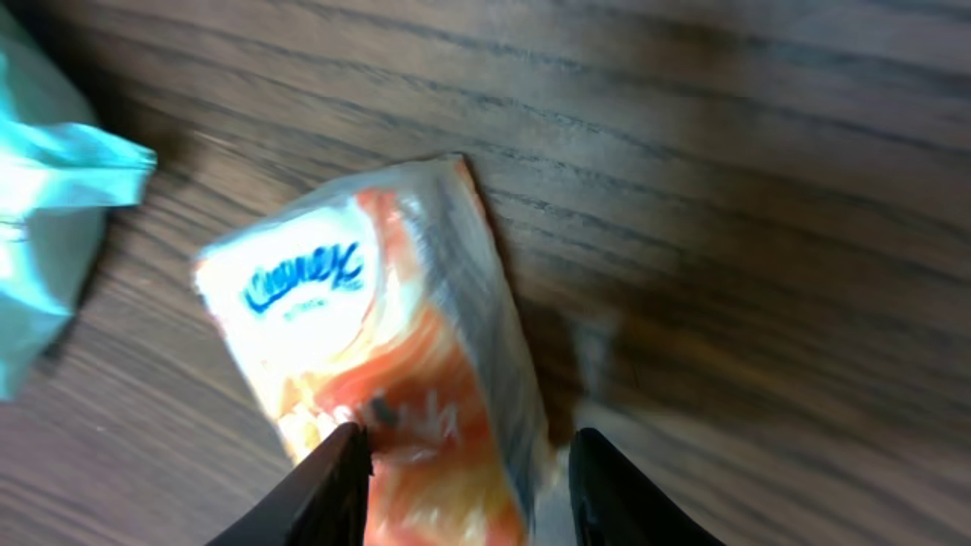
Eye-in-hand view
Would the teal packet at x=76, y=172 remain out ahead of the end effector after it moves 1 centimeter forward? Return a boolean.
true

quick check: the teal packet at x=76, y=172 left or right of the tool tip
left

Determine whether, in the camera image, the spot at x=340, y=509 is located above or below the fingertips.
below

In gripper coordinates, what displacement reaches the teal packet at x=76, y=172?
left 8.1 cm, up 4.9 cm and forward 2.4 cm

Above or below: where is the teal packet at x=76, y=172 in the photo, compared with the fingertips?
above

